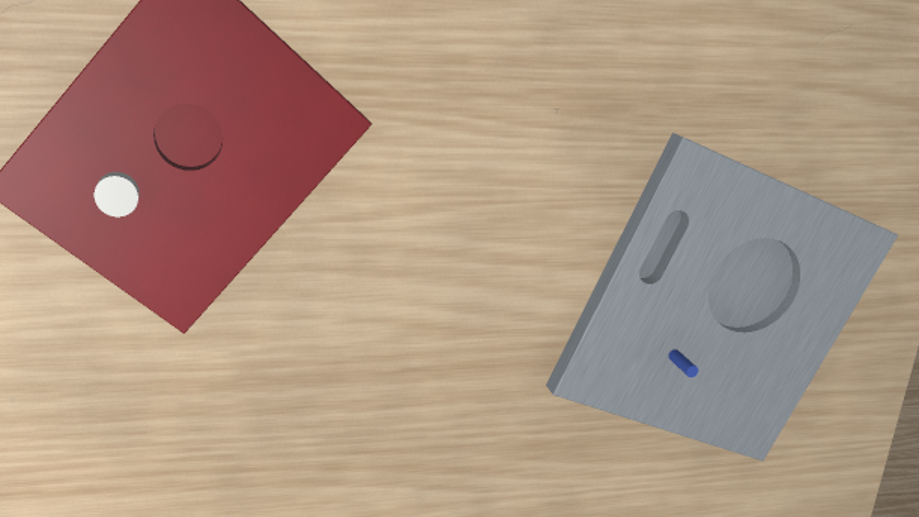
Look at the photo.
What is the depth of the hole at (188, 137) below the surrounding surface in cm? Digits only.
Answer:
0.7
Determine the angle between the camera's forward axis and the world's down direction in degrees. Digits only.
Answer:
23
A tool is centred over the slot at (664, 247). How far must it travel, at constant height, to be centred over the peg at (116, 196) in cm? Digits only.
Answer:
23.2
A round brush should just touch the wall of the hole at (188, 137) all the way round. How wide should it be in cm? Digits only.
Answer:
2.6
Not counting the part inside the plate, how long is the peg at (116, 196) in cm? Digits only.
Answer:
0.7
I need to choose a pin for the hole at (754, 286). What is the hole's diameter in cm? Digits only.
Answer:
4.7
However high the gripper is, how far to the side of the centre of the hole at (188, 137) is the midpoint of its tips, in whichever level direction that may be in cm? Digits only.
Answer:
2.7
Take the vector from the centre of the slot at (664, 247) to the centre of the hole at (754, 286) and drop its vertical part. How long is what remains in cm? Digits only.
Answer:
5.3
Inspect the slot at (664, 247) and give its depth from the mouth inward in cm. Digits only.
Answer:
0.8
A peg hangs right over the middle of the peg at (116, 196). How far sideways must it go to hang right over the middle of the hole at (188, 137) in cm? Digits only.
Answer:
3.4
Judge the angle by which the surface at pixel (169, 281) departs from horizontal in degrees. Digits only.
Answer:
0
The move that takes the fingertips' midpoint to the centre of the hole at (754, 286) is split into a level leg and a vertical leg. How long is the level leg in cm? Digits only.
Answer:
23.5
